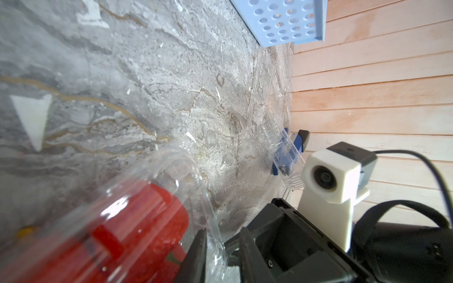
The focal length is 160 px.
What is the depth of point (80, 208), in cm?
7.0
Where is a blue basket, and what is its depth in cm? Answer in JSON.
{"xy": [280, 22], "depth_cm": 17.7}
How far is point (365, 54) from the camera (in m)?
0.451
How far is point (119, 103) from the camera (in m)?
0.082
